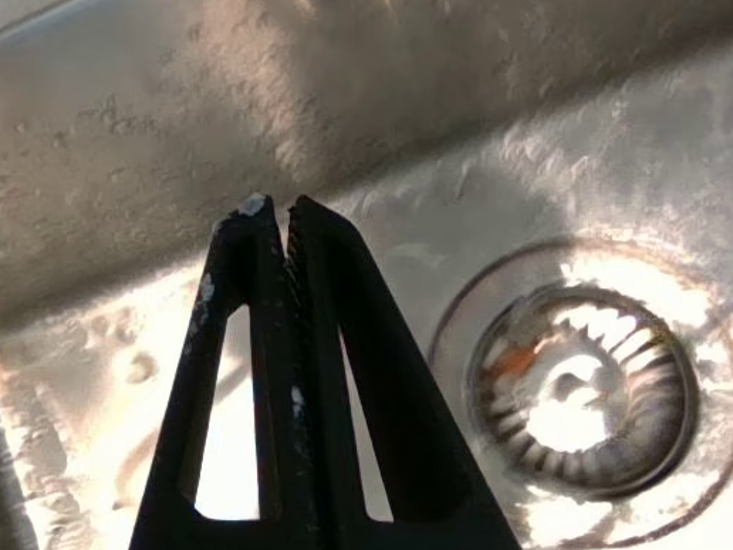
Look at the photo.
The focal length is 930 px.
the drain at (580, 390) distance from viewpoint (centimetres)	38.8
the spot at pixel (114, 411) distance to camera (centimetres)	39.0
viewer distance to the spot at pixel (176, 223) (centimetres)	35.6
the spot at pixel (628, 476) camera range (centimetres)	38.7
estimated depth of the spot at pixel (84, 439) (centimetres)	38.9
range the spot at pixel (573, 503) to the spot at pixel (84, 439) (centimetres)	20.3
